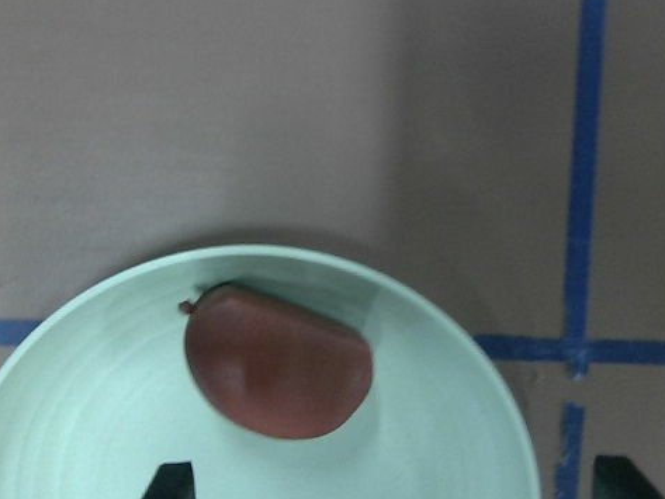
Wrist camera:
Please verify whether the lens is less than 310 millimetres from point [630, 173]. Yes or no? Yes.
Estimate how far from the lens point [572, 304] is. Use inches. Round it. That's 10 inches.
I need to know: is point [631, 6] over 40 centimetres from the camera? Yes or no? No.
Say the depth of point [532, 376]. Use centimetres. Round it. Close to 25 centimetres.
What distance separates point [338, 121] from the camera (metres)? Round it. 0.24 metres.
